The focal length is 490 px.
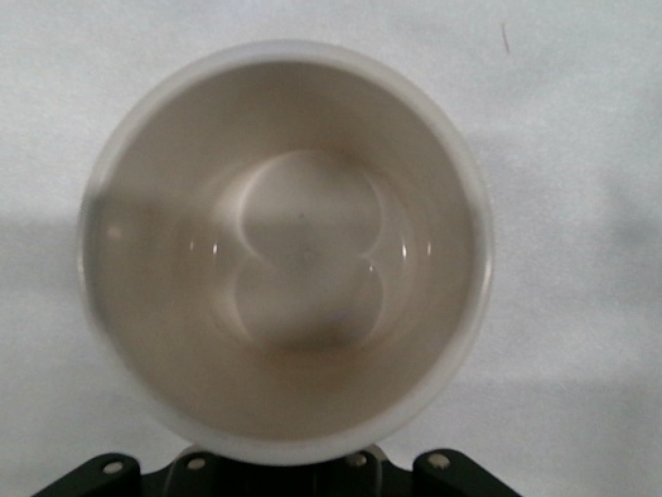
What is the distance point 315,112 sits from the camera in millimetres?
163

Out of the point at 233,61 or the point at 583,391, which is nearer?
the point at 233,61

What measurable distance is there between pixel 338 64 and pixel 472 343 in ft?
0.36

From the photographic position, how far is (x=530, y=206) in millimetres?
192

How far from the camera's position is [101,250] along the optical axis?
0.408 ft

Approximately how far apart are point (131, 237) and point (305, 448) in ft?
0.24

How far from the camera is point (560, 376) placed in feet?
0.64

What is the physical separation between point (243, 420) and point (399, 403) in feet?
0.18

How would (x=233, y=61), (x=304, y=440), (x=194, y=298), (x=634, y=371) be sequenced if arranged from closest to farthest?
(x=304, y=440) < (x=233, y=61) < (x=194, y=298) < (x=634, y=371)

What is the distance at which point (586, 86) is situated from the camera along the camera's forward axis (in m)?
0.19

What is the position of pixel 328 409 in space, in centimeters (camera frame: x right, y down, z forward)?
(-0.1, 4.8, 14.7)

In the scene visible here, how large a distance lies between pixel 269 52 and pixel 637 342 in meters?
0.18

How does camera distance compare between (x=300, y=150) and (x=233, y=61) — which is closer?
(x=233, y=61)

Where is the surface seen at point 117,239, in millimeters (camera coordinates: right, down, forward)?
(-57, -3, 130)

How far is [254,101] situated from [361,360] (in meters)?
0.10

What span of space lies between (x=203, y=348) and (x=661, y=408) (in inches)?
7.01

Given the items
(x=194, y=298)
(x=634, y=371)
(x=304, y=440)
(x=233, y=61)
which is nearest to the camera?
(x=304, y=440)

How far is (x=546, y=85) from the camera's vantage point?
0.619 feet

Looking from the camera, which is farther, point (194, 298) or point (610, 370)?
point (610, 370)

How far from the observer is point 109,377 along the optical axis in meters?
0.20

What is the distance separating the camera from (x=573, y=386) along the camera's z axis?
0.20 meters

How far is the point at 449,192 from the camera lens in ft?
0.58

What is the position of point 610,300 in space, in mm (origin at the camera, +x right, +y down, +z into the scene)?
(110, 21, 193)
